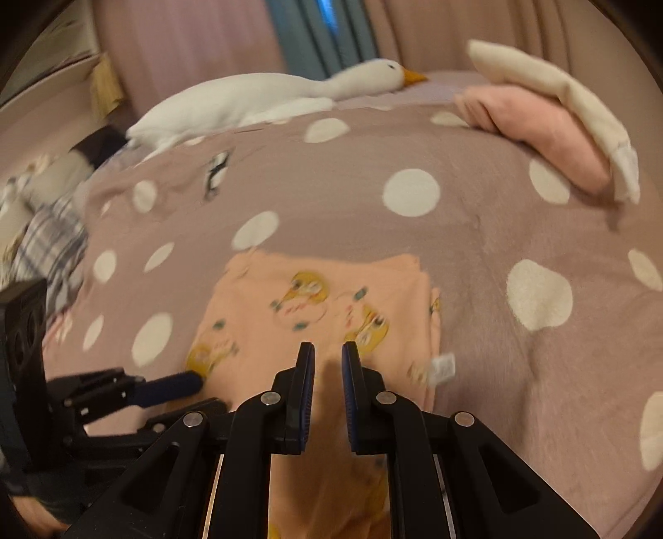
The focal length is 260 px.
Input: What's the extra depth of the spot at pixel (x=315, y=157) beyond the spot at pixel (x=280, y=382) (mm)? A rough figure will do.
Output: 243
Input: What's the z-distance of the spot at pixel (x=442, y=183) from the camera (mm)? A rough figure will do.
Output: 270
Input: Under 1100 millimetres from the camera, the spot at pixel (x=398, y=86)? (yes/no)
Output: yes
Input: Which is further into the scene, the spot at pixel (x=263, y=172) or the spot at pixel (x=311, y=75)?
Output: spot at pixel (x=311, y=75)
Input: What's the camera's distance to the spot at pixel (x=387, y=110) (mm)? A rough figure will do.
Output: 371
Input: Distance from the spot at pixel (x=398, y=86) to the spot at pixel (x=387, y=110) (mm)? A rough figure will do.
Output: 393
